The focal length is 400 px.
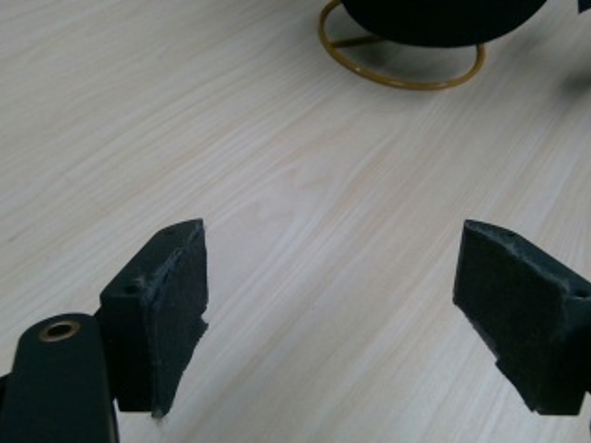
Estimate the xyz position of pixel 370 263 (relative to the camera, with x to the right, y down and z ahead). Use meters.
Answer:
(0.046, 0.025, 0.245)

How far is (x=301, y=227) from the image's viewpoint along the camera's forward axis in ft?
0.838

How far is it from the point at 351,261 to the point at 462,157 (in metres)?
0.130

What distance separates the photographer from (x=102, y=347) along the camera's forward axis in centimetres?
6.1

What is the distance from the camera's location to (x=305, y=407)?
19.7cm

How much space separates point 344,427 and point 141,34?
35.1cm

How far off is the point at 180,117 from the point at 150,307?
0.258 meters

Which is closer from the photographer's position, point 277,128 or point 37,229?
point 37,229

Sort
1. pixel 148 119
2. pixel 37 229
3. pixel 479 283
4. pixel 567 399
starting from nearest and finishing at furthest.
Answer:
pixel 567 399
pixel 479 283
pixel 37 229
pixel 148 119

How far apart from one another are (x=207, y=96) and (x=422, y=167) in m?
0.174

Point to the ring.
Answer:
[401,71]

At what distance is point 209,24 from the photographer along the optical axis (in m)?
0.373

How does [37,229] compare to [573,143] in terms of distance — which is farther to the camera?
[573,143]

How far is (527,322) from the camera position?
0.077 m

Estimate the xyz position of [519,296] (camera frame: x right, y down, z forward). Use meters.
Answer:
(0.044, 0.015, 0.079)

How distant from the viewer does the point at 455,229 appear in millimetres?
264

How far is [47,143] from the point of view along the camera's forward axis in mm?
276

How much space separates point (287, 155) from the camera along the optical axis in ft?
0.945
